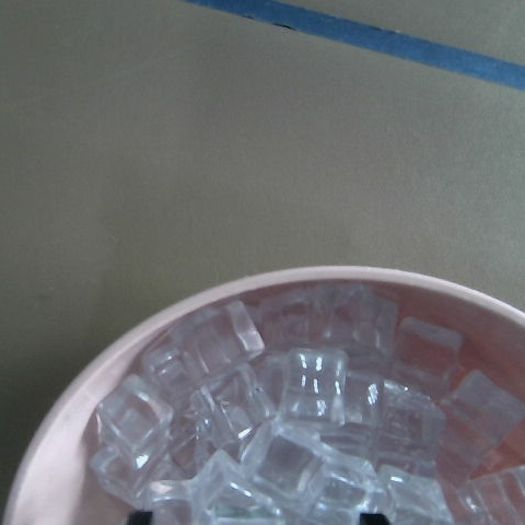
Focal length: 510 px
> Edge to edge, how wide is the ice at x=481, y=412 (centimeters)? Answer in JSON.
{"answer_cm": 3.4}
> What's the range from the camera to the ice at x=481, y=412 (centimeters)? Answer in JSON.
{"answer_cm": 18.6}
